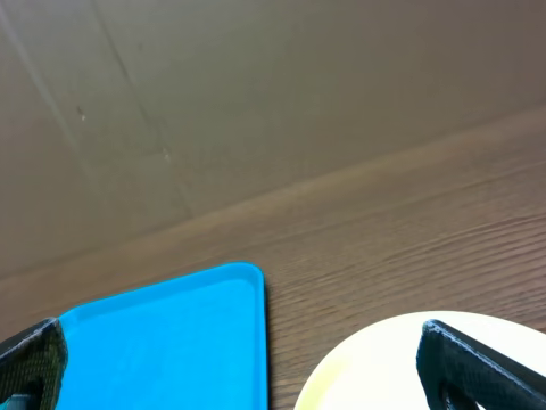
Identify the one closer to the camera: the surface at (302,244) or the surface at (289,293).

The surface at (289,293), I think.

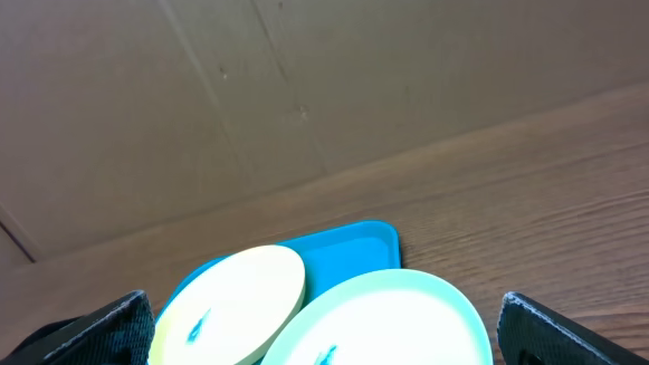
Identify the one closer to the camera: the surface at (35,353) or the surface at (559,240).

The surface at (35,353), I think.

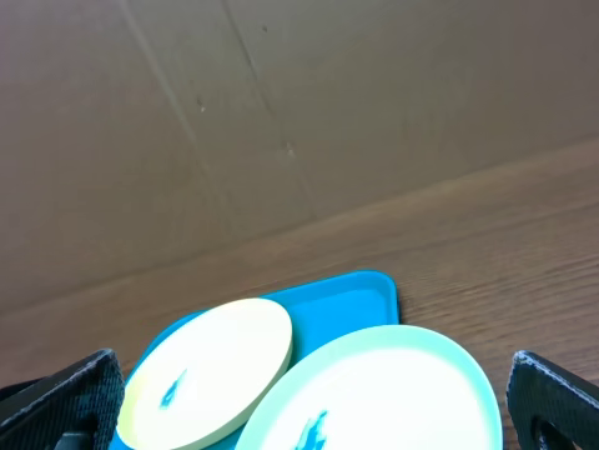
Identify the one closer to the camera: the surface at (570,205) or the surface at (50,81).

The surface at (570,205), I think.

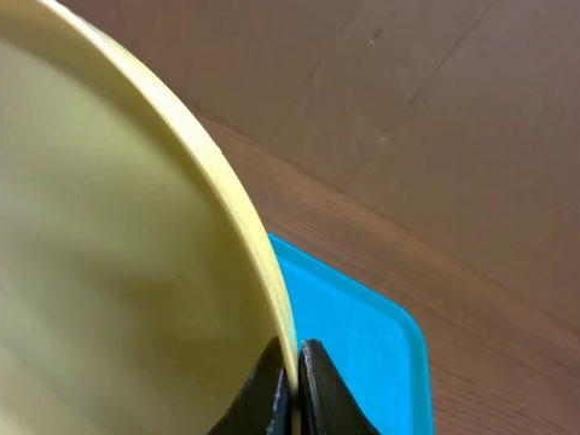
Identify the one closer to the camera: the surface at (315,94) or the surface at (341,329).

The surface at (341,329), I think.

